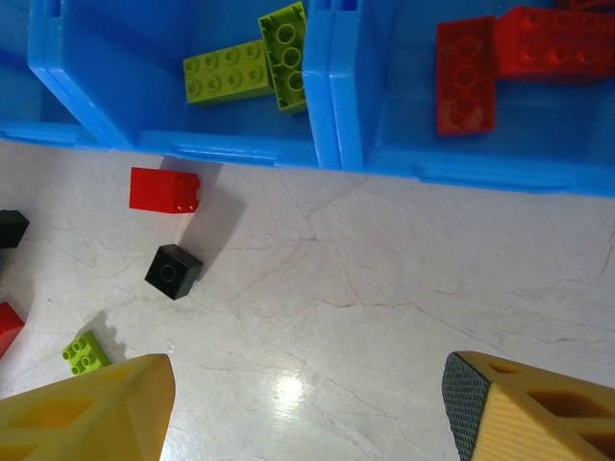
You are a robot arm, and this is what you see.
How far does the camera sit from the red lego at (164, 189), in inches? 10.9 in.
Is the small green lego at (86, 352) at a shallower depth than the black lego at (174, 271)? nope
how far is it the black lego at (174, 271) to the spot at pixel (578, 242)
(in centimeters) They're about 27.7 cm apart.
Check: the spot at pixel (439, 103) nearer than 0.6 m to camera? yep
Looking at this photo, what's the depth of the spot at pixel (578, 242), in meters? Estimated at 0.233 m.
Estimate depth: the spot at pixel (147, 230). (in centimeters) Its depth is about 32.0 cm.
